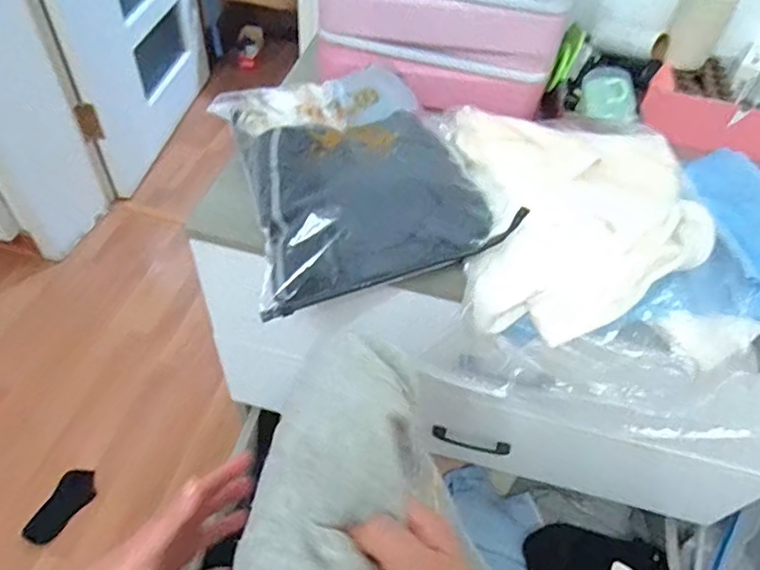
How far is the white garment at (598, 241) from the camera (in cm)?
59.8
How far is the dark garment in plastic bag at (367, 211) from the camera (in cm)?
60.4
